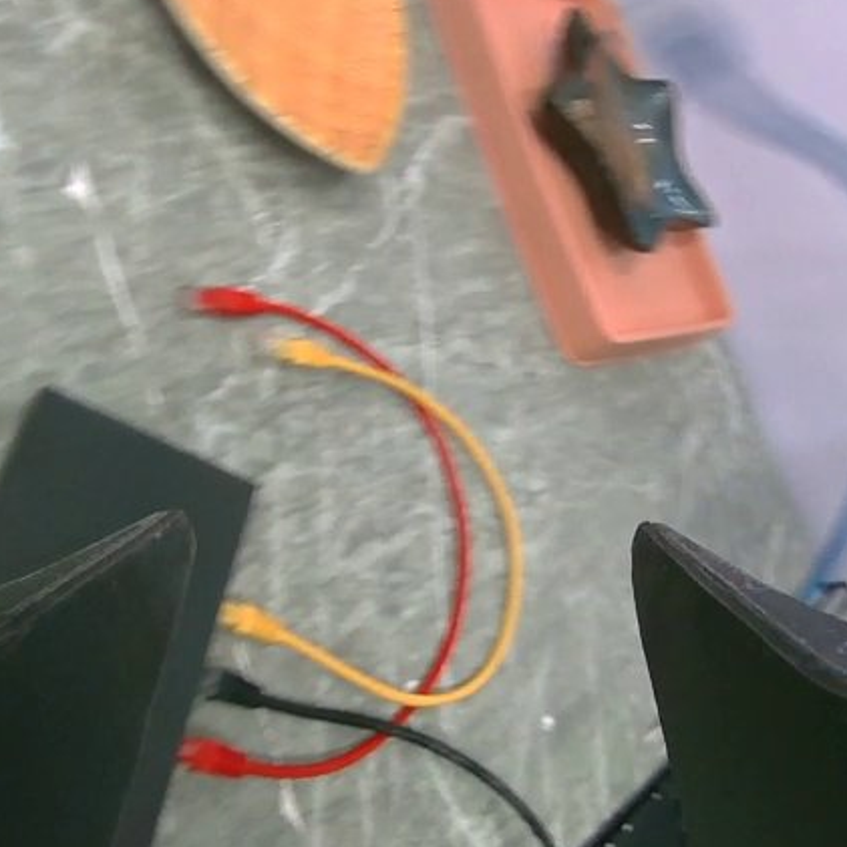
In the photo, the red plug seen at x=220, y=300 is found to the left of the gripper.
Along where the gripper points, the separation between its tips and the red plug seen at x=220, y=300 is 9 inches.
